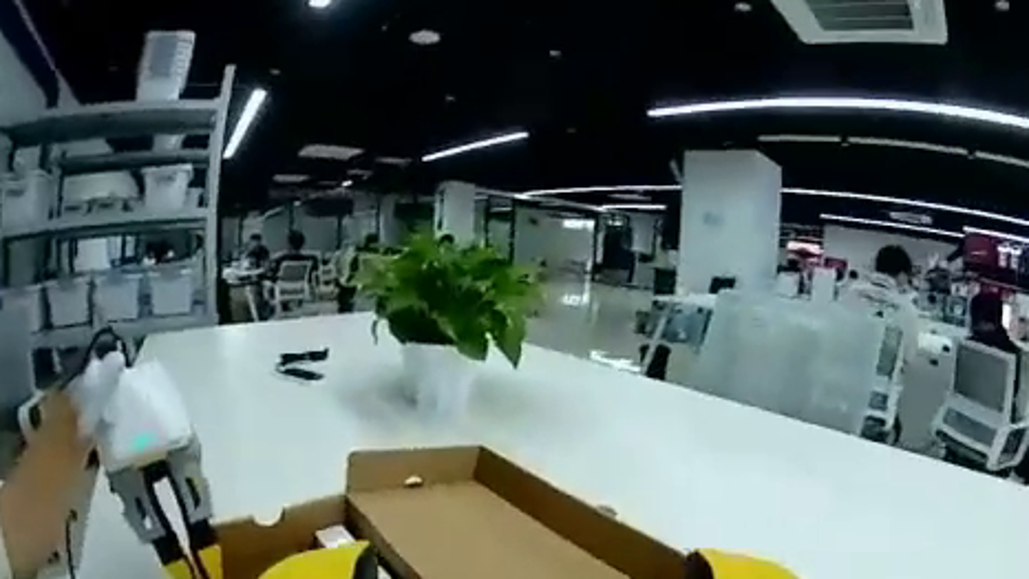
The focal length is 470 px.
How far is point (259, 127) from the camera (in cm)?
417.3
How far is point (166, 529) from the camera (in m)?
0.262
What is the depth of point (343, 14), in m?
2.418
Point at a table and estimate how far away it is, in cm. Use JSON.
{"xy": [833, 513], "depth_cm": 49.7}
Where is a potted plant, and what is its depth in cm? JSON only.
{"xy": [447, 310], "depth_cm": 80.9}
